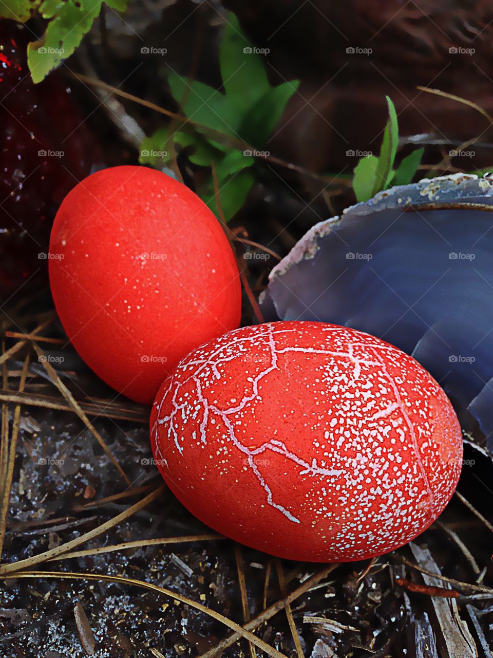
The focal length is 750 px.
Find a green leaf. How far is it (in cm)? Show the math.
Location: (387, 151)
Edges: (381, 189), (387, 96)
Span in pixels = sqrt((387 - 381)**2 + (189 - 96)**2) = 93 px
Real span ~ 2.1 cm
Depth = focal length * real span / span in pixels = 750 * 2.1 / 93 = 16.9 cm
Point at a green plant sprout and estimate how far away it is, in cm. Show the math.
Location: (224, 117)
Edges: (201, 195), (250, 42)
Span in pixels = sqrt((250 - 201)**2 + (195 - 42)**2) = 161 px
Real span ~ 3.8 cm
Depth = focal length * real span / span in pixels = 750 * 3.8 / 161 = 17.7 cm
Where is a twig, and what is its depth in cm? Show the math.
Location: (138, 545)
Edges: (46, 561), (225, 537)
Span in pixels = sqrt((225 - 46)**2 + (561 - 537)**2) = 181 px
Real span ~ 3.6 cm
Depth = focal length * real span / span in pixels = 750 * 3.6 / 181 = 14.9 cm
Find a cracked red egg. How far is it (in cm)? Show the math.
Location: (308, 440)
Edges: (153, 414), (458, 467)
Span in pixels = sqrt((458 - 153)**2 + (467 - 414)**2) = 310 px
Real span ~ 5.6 cm
Depth = focal length * real span / span in pixels = 750 * 5.6 / 310 = 13.5 cm
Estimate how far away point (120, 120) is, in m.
0.177
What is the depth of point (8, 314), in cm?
17.5
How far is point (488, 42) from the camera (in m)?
0.162
